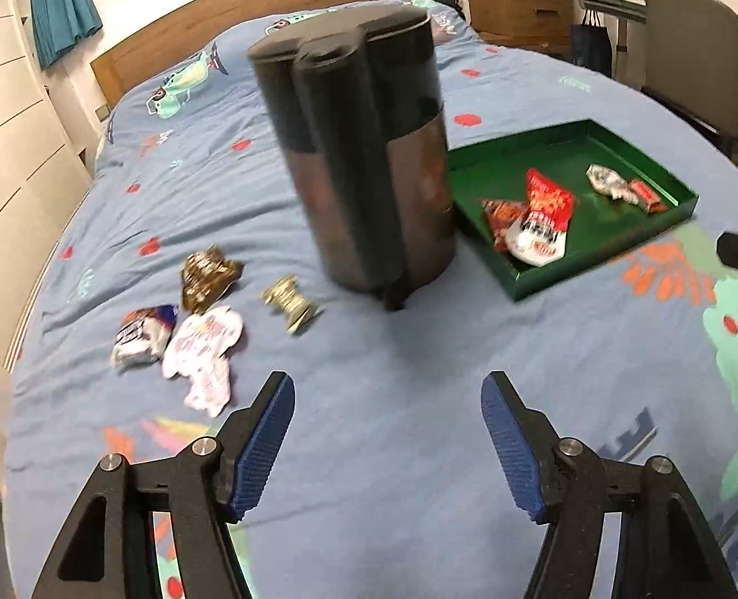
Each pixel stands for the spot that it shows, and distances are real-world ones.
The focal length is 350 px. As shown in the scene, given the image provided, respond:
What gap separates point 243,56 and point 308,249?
3.193ft

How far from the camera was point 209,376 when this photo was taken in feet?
0.963

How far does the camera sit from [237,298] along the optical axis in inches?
13.83

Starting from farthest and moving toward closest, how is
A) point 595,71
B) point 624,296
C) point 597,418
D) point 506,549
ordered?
1. point 595,71
2. point 624,296
3. point 597,418
4. point 506,549

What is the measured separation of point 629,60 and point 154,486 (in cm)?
224.9

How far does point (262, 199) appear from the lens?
446 millimetres

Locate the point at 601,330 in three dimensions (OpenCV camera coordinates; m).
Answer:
(0.191, 0.027, 0.237)

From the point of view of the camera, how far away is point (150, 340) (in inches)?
12.62

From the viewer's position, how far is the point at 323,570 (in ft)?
0.596

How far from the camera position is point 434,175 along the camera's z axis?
0.252 metres

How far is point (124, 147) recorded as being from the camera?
920 millimetres

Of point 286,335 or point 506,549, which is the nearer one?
point 506,549

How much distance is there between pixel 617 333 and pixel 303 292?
29.4 cm

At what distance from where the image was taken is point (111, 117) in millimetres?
979

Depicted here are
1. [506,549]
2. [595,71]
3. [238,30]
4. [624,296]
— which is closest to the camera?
[506,549]

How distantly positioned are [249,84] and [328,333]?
1034 millimetres

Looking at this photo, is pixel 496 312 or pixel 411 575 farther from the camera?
pixel 496 312

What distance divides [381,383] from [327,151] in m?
0.177

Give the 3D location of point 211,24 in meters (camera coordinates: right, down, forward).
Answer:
(-0.765, -1.281, 1.107)

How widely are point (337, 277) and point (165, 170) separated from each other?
25.27 inches

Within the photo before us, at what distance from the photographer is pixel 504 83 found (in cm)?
59.0

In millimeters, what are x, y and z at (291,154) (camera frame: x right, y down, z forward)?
(-57, -105, 231)

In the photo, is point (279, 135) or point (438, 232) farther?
point (438, 232)
